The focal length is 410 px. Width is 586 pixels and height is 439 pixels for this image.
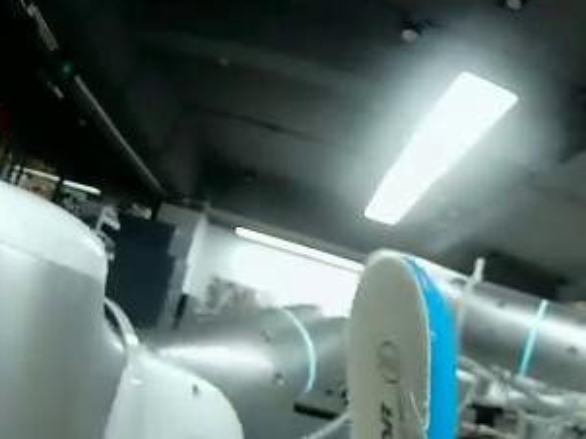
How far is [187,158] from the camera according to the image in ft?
15.78

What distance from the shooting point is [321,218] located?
201.24 inches

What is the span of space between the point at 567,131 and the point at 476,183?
1.04 meters

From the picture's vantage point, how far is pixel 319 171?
4.18 meters

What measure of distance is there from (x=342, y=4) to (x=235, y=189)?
3.29m

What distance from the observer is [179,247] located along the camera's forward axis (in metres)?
1.90

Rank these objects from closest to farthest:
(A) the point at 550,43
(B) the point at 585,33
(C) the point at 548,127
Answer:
(B) the point at 585,33, (A) the point at 550,43, (C) the point at 548,127

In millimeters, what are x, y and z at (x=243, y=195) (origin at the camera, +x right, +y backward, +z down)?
(-637, -5219, -318)

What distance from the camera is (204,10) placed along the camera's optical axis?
2600 mm

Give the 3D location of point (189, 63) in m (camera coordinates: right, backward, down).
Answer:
(-0.945, -3.232, -1.319)

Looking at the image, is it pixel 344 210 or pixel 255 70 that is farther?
pixel 344 210

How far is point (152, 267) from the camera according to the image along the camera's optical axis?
5.978ft

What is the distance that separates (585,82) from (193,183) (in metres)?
4.43

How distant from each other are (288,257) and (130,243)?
351.3cm

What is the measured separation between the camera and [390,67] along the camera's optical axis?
8.290 feet

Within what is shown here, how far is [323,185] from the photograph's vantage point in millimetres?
4416

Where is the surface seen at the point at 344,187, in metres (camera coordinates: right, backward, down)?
(0.527, -4.288, -0.334)

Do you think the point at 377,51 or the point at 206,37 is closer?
the point at 377,51

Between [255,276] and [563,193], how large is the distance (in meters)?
3.73

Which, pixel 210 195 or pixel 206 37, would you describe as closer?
pixel 206 37

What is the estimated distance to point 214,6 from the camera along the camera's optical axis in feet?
8.32

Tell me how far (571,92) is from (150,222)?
238.7cm

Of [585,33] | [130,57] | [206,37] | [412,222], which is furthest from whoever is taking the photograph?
[412,222]
